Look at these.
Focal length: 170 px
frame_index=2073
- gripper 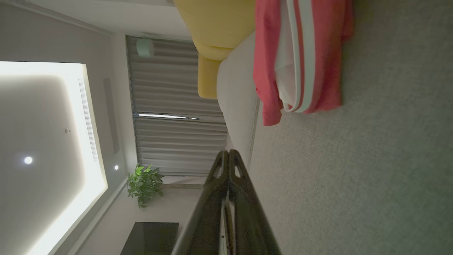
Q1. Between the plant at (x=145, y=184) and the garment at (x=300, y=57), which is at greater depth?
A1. plant

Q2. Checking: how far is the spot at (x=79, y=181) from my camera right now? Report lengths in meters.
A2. 2.7

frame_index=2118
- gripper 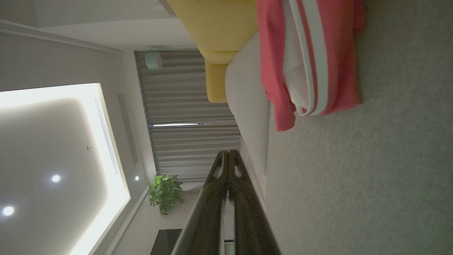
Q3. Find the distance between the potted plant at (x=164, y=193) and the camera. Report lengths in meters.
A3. 3.4

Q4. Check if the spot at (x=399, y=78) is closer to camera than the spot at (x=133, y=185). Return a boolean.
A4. True

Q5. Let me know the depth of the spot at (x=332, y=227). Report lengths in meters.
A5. 0.2

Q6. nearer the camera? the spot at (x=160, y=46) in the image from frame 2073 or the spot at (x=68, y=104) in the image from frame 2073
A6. spot at (x=68, y=104) in the image from frame 2073

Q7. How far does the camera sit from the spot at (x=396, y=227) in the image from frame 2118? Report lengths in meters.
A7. 0.1

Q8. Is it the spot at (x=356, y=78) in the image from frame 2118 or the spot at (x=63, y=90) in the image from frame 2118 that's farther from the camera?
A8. spot at (x=63, y=90) in the image from frame 2118

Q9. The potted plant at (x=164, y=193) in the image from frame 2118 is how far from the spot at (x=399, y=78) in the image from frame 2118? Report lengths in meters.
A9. 3.6

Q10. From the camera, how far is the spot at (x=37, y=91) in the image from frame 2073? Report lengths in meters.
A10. 1.9

